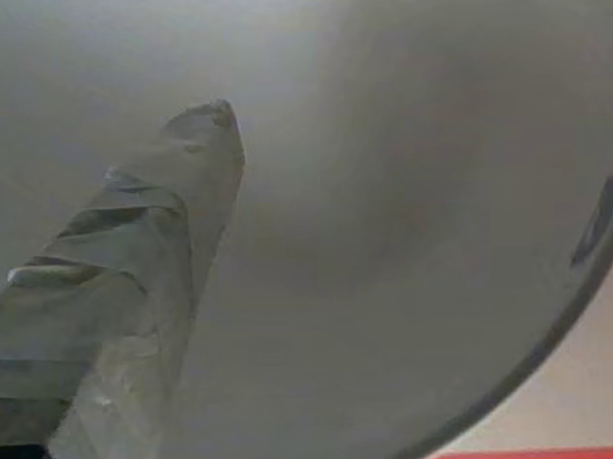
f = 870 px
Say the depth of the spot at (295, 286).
Estimated at 15.8 cm.
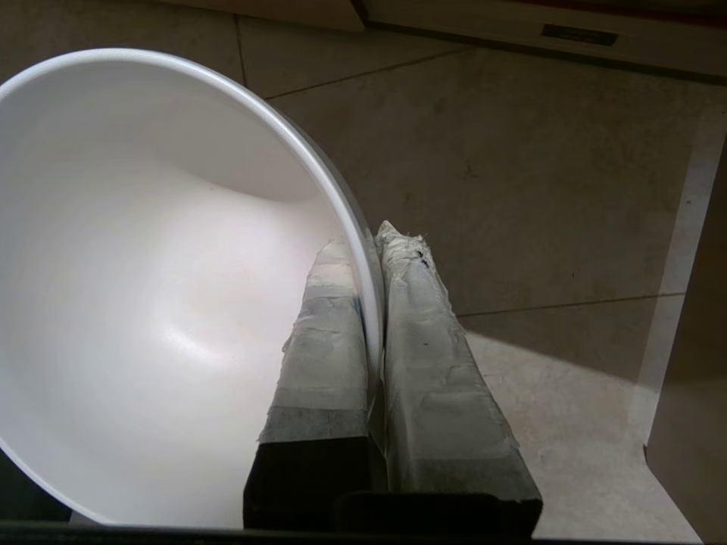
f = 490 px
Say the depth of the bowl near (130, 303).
Estimated at 15.9 cm.
